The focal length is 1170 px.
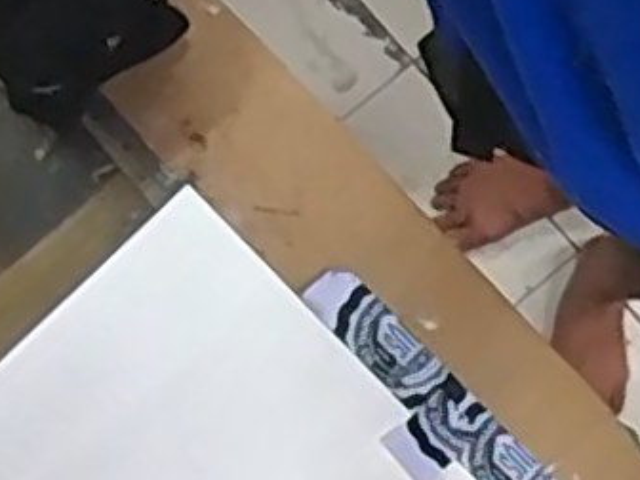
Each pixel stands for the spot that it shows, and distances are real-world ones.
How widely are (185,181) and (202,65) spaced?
60 mm

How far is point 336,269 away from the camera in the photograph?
559 millimetres

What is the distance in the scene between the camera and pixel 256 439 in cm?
54.9

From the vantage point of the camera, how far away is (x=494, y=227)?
53.01 inches

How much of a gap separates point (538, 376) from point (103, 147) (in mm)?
239

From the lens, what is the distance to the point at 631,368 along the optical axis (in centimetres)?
132.0

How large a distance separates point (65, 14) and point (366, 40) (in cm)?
90.5

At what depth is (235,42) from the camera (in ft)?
1.911

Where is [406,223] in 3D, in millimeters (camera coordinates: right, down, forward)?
(42, -8, 563)

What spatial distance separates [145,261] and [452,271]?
147mm

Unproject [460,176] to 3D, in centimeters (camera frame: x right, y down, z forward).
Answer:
(16.4, -7.5, 136.3)

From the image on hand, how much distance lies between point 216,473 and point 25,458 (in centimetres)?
8.8

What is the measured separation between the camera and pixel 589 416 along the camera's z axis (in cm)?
54.5

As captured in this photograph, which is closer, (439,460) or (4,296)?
(439,460)

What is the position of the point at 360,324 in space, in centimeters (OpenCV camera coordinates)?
(2.0, 4.0, 55.6)

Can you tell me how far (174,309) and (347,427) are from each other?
0.099m

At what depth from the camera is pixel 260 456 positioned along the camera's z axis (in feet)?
1.794

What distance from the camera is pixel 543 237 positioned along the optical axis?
1.348 metres

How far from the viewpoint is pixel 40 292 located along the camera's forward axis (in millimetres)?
611
